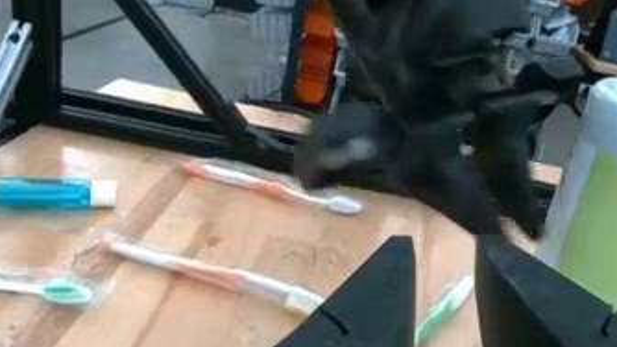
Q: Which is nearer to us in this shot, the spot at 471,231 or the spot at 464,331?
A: spot at 471,231
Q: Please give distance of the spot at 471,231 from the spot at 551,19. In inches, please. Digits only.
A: 75.9
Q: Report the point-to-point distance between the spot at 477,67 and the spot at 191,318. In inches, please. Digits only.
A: 10.1
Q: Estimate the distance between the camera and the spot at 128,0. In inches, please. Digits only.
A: 23.7
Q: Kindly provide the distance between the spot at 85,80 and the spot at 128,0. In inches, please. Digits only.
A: 101.4
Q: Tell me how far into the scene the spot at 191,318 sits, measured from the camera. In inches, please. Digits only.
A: 16.7
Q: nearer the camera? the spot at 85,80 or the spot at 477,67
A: spot at 477,67
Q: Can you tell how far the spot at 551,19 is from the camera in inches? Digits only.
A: 78.2
